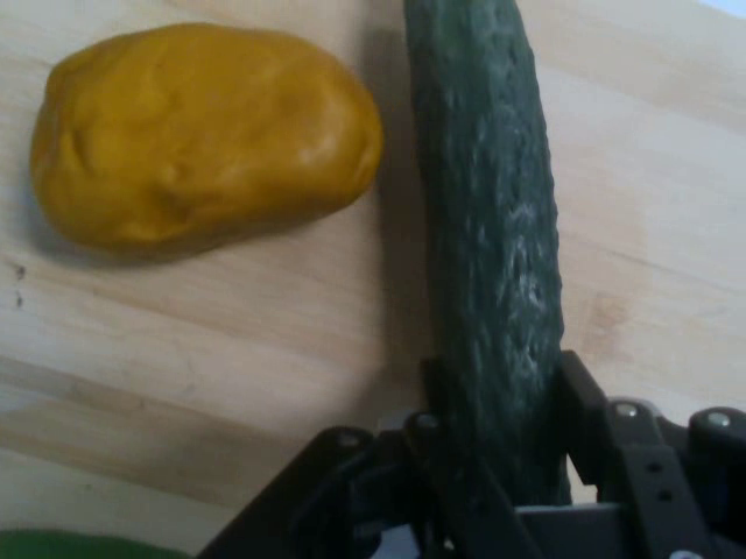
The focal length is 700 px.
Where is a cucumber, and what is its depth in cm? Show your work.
Location: (483, 146)
Edges: (427, 256), (557, 246)
Apparent size = sqrt((557 - 427)**2 + (256 - 246)**2) = 130 px
Actual size ~ 3.2 cm
Depth = focal length * actual size / apparent size = 700 * 3.2 / 130 = 17.2 cm
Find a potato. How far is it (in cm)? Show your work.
Location: (190, 134)
Edges: (31, 165), (373, 100)
Apparent size = sqrt((373 - 31)**2 + (165 - 100)**2) = 348 px
Actual size ~ 8.9 cm
Depth = focal length * actual size / apparent size = 700 * 8.9 / 348 = 17.9 cm
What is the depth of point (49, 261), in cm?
20.6
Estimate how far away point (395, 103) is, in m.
0.23
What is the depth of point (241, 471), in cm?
20.7
